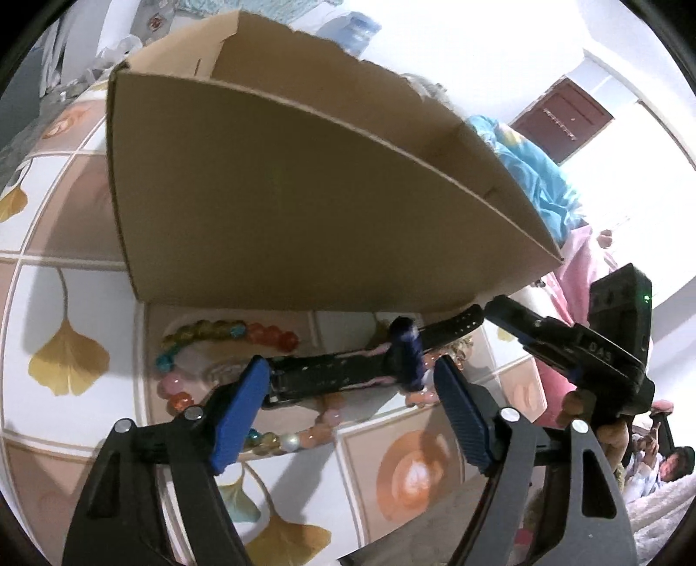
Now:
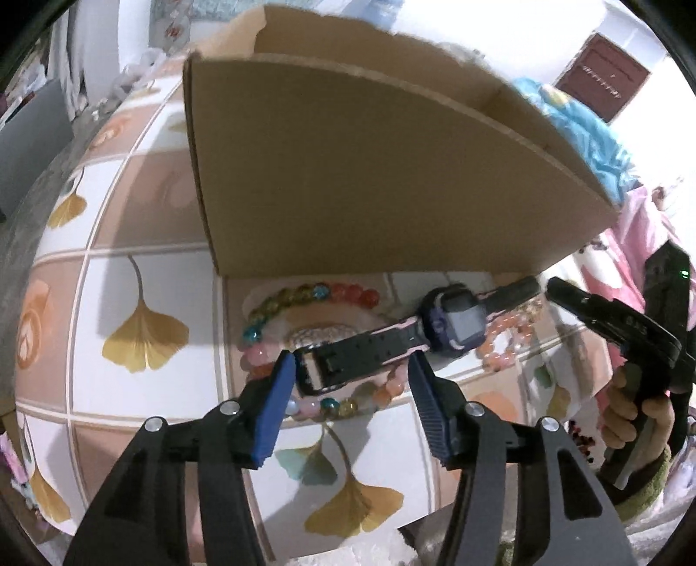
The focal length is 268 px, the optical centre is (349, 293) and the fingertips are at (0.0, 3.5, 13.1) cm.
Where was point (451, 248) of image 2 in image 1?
[385, 288]
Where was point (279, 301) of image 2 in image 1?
[197, 334]
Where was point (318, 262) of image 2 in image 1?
[239, 295]
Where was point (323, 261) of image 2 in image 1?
[244, 294]
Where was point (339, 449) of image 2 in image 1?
[261, 488]
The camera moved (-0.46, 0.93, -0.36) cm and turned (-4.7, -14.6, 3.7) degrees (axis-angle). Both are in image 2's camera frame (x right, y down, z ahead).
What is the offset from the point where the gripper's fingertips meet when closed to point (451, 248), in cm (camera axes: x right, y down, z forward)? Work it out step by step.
Same point in image 1: (385, 288)
Lens distortion: too large to triangulate
Estimated depth: about 14.8 cm
Right of the camera: about 6.0 cm
Down from the camera: about -2.7 cm
From the fingertips = (right, down, depth) - fingertips = (6.0, -2.7, 14.8) - (0.0, 3.5, 13.1) = (6.0, -6.2, 1.7) cm
Would the fingertips close on that exact spot? no
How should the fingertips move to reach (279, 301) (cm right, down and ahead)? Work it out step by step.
Same point in image 1: (197, 334)
Lens distortion: too large to triangulate
Estimated depth: about 13.5 cm
Right of the camera = (x - centre x) * depth / focal length = (279 - 349) * 13.5 / 268 = -3.5 cm
Down from the camera = (y - centre y) * depth / focal length = (301 - 293) * 13.5 / 268 = 0.4 cm
From the fingertips = (right, down, depth) - fingertips = (-3.5, 0.4, 13.5) - (0.0, 3.5, 13.1) = (-3.5, -3.1, 0.4) cm
Would the fingertips close on that exact spot? no
